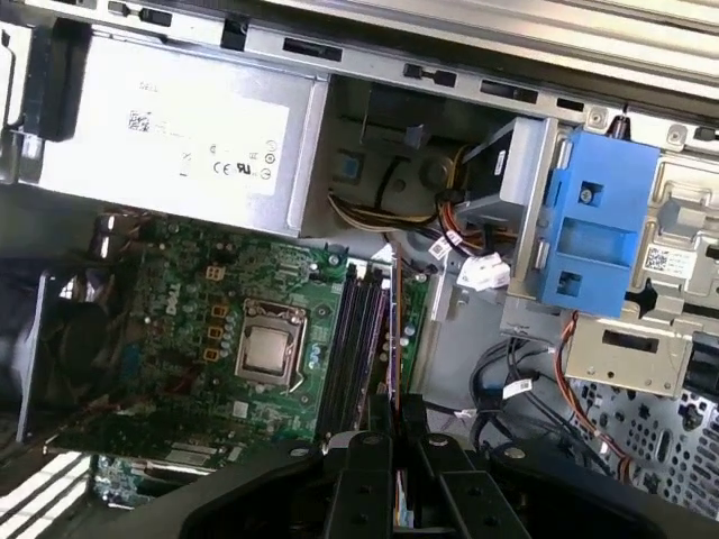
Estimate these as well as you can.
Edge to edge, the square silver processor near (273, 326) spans 4.9 centimeters.
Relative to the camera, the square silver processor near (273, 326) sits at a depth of 36.2 centimeters.
